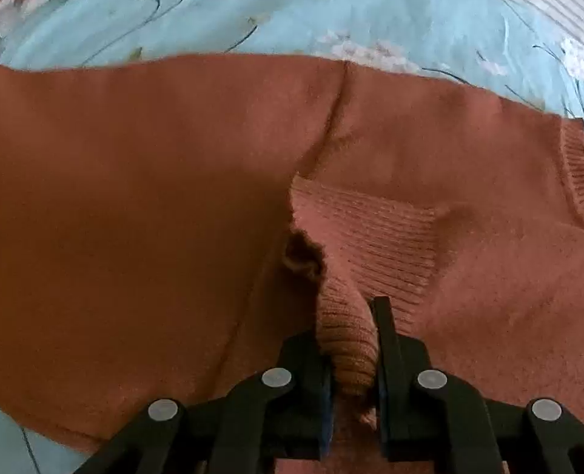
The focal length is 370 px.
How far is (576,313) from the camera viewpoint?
0.14 meters

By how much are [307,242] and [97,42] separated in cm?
18.6

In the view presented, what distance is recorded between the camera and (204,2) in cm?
21.1

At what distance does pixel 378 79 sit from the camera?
18.3cm

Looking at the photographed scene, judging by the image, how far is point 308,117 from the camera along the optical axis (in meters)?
0.17

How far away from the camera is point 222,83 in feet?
0.56

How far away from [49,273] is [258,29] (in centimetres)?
17.6

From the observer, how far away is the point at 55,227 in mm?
134

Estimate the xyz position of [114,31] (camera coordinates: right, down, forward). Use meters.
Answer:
(-0.118, -0.125, 0.193)

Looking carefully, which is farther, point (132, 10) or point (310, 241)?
point (132, 10)

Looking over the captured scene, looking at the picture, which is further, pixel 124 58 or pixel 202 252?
pixel 124 58

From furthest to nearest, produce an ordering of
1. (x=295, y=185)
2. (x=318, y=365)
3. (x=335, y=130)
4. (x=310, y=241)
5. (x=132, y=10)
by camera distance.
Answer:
(x=132, y=10)
(x=335, y=130)
(x=295, y=185)
(x=310, y=241)
(x=318, y=365)

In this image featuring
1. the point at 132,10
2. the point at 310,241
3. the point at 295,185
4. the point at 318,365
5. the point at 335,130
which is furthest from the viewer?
the point at 132,10

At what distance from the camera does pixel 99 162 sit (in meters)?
0.15

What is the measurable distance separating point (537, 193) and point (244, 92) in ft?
0.54

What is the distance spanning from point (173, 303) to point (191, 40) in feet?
0.50

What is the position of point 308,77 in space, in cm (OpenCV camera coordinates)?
(0.6, -8.0, 17.7)

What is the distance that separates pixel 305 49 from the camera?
7.95 inches

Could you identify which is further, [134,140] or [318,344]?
[134,140]

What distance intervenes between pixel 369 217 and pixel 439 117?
79 mm

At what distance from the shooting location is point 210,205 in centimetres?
14.7

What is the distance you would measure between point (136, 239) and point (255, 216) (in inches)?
1.88

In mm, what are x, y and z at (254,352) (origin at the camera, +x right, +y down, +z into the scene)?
(-13, 39, 123)
